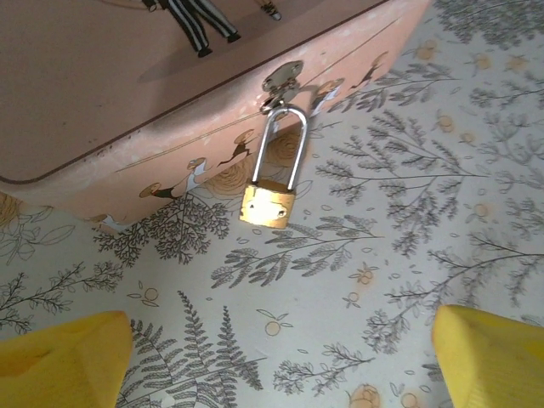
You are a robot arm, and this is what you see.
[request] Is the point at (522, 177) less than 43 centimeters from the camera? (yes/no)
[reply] yes
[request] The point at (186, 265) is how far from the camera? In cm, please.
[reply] 19.9 centimeters
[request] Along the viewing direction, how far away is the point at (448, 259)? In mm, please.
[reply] 213 millimeters
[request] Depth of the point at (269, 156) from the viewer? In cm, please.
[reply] 22.4 centimeters
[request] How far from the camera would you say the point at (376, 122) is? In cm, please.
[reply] 23.8 centimeters
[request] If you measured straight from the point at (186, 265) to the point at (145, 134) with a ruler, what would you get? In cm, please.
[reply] 9.4 centimeters
